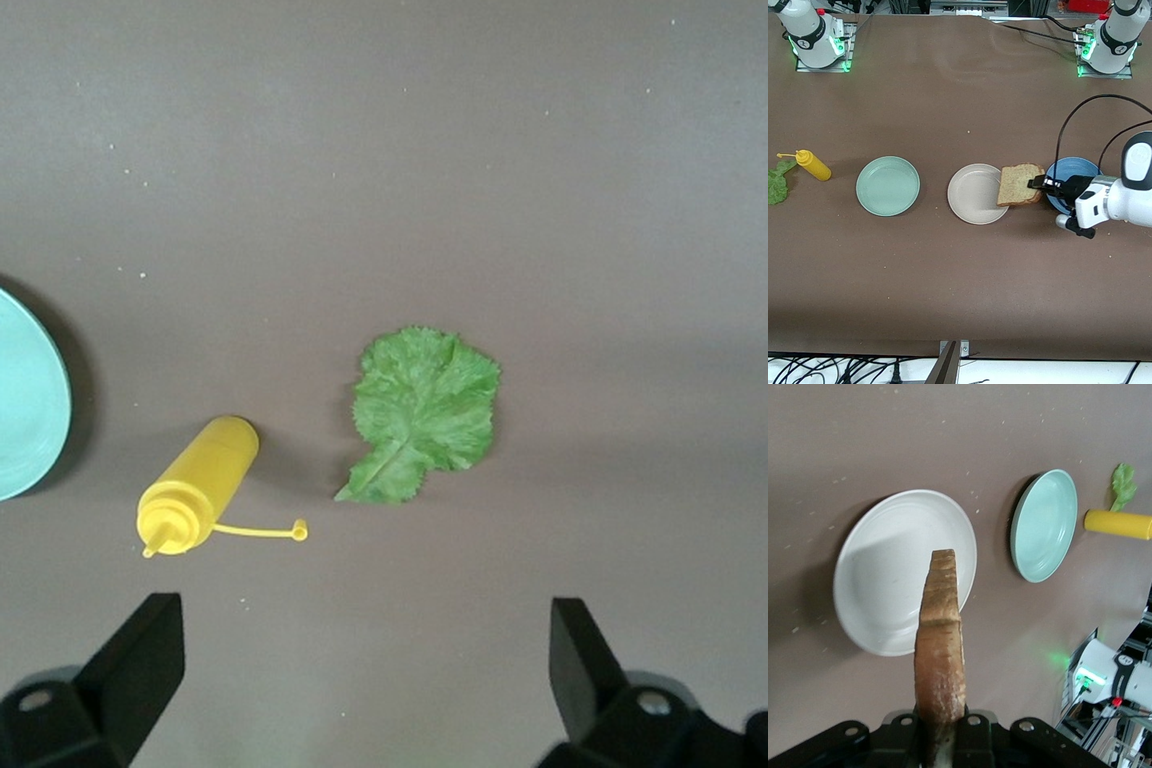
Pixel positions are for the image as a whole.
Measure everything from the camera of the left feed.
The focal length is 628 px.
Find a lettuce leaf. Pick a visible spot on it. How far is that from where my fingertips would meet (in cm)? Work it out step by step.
Where the fingertips would meet: pixel (373, 610), depth ≈ 16.4 cm
Lettuce leaf: pixel (424, 409), depth ≈ 49.8 cm
Ahead = object depth − fingertip depth = 49.8 − 16.4 = 33.4 cm
Right of the fingertips ≈ 1.9 cm
Down from the fingertips ≈ -3.8 cm
Total distance = √(ahead² + right² + down²) = √(33.4² + 1.9² + (-3.8)²) = 33.7 cm
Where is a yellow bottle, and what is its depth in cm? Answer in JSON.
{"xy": [197, 485], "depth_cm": 39.5}
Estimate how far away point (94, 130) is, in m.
0.459
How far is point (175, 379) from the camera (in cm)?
50.9
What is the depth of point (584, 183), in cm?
46.3
